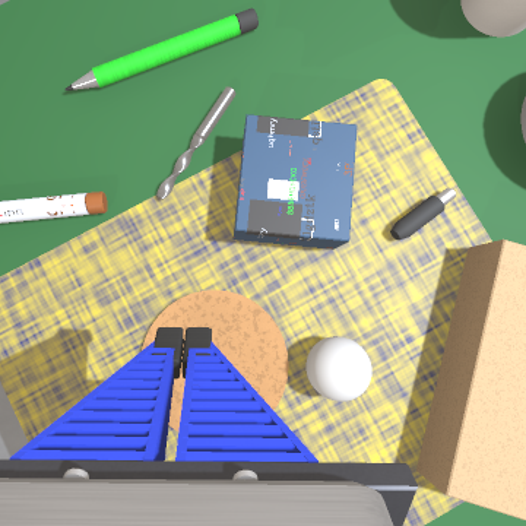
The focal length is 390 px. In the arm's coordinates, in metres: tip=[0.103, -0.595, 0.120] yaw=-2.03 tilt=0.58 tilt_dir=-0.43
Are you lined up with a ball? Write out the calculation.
Ball: pixel (339, 368)
Where the gripper would land: (202, 321)
Error right in the image ~ 0.083 m
Error up in the image ~ -0.025 m
Image right, in the arm's axes = (cos(yaw), sin(yaw)) = (cos(-2.03), sin(-2.03)) = (-0.443, -0.896)
Image up, in the arm's axes = (-sin(yaw), cos(yaw)) = (0.896, -0.443)
Move = error right * image right + error up * image up = 0.083 * (-0.443, -0.896) + (-0.025) * (0.896, -0.443) = (-0.059, -0.063) m
Goal = tip + move = (0.103, -0.595) + (-0.059, -0.063) = (0.044, -0.658) m
Distance to move = sqrt((-0.059)**2 + (-0.063)**2) = 0.086 m
Lined up (within 0.02 m)? 0.086 >= 0.02, so no
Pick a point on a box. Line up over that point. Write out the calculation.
Box: pixel (295, 181)
Where the gripper would land: (202, 321)
Error right in the image ~ 0.059 m
Error up in the image ~ 0.089 m
Image right, in the arm's axes = (cos(yaw), sin(yaw)) = (cos(-2.03), sin(-2.03)) = (-0.443, -0.896)
Image up, in the arm's axes = (-sin(yaw), cos(yaw)) = (0.896, -0.443)
Move = error right * image right + error up * image up = 0.059 * (-0.443, -0.896) + 0.089 * (0.896, -0.443) = (0.054, -0.092) m
Goal = tip + move = (0.103, -0.595) + (0.054, -0.092) = (0.157, -0.687) m
Distance to move = sqrt(0.054**2 + (-0.092)**2) = 0.107 m
Lined up to begin with (within 0.02 m)? 0.107 >= 0.02, so no
